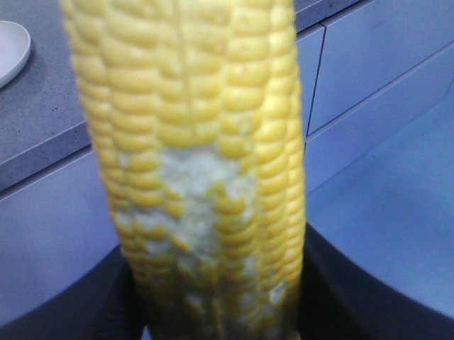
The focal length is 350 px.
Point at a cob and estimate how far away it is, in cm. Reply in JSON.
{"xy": [188, 83], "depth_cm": 6.8}
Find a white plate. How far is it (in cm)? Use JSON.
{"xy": [15, 37], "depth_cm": 53.9}
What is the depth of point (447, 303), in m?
1.010
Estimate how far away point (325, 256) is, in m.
0.086
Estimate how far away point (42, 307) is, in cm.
7.3
